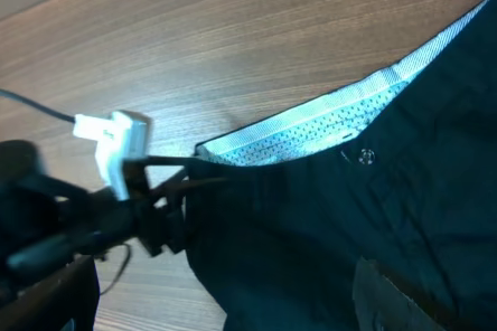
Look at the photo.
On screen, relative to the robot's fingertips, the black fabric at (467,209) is higher.
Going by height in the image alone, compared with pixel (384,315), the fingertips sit higher.
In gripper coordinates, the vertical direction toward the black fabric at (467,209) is down.
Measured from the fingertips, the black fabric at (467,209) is 29.0 cm away.
